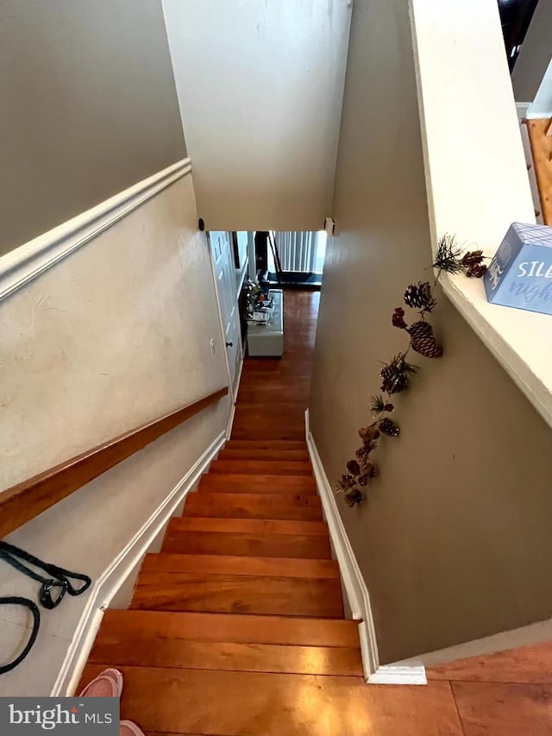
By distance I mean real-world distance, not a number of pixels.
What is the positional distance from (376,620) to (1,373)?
1.18 m

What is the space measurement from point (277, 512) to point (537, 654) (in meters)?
1.23

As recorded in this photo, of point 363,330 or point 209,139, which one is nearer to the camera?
point 363,330

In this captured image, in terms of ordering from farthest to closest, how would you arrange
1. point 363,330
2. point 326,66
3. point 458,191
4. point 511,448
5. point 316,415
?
point 316,415 → point 326,66 → point 363,330 → point 458,191 → point 511,448

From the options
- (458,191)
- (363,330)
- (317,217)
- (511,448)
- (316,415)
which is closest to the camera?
(511,448)

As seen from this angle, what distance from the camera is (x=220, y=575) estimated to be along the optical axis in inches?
56.2

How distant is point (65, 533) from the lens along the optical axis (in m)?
0.97

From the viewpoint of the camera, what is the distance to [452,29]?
2.78 feet

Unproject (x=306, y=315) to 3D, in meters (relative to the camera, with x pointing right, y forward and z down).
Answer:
(0.51, 5.96, -0.88)

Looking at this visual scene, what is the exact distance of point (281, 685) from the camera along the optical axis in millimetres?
1056

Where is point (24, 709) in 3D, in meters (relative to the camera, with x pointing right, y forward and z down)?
(-0.57, 0.81, 0.78)

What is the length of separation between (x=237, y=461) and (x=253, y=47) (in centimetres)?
263

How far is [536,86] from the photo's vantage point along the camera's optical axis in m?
1.85

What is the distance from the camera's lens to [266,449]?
341 cm

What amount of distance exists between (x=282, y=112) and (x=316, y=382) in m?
1.86

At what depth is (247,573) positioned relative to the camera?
1.46m

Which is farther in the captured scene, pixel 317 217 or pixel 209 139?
pixel 317 217

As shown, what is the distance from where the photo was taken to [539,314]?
1.84ft

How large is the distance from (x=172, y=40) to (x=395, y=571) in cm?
236

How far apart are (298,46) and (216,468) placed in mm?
2630

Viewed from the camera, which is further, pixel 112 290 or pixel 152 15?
pixel 152 15

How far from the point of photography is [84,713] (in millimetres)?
898

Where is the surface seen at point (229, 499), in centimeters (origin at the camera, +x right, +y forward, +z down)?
(-27, 212, 78)
